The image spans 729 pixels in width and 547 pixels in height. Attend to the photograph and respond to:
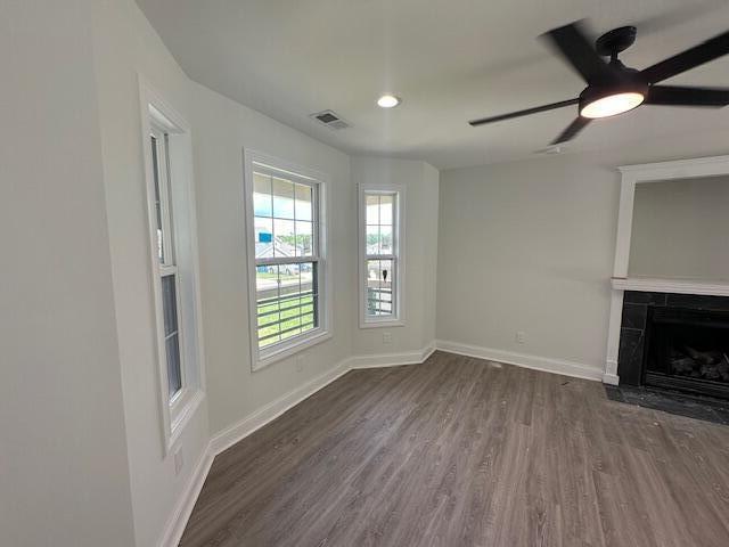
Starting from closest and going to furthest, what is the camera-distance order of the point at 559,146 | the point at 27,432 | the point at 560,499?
the point at 27,432, the point at 560,499, the point at 559,146

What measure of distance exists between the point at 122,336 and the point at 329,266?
2.15 metres

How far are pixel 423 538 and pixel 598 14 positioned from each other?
104 inches

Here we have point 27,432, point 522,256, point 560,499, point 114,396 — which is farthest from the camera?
point 522,256

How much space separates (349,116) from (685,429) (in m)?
3.80

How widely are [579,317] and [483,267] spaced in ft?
3.94

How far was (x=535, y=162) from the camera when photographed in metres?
3.47

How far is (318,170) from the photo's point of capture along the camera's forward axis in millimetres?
2951

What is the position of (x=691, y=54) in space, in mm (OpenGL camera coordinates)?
(1299, 870, -1148)

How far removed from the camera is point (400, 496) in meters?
1.78

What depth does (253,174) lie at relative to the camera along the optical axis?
2.38m

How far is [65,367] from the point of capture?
0.99 m

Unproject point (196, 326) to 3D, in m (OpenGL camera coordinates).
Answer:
(-1.10, -0.35, -1.90)

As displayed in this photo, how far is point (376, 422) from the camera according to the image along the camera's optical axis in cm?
254

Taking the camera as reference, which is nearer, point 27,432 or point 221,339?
point 27,432

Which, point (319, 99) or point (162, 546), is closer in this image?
point (162, 546)

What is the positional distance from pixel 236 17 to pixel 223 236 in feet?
4.21

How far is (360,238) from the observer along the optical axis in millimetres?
3506

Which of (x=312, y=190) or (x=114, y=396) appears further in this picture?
(x=312, y=190)

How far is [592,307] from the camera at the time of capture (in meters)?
3.29

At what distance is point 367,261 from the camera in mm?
3633

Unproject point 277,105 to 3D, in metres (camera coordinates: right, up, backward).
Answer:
(-0.66, 1.27, -2.19)

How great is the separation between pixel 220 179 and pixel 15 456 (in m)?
1.71
